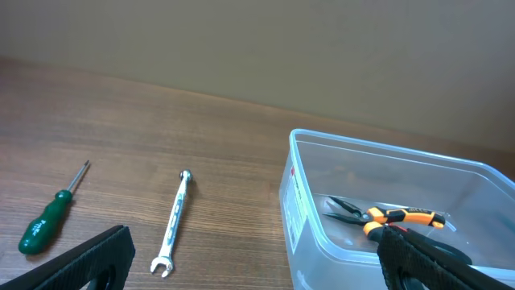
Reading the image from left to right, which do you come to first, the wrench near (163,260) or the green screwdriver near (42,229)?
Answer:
the green screwdriver
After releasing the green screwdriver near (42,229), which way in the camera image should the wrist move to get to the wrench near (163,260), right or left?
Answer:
right
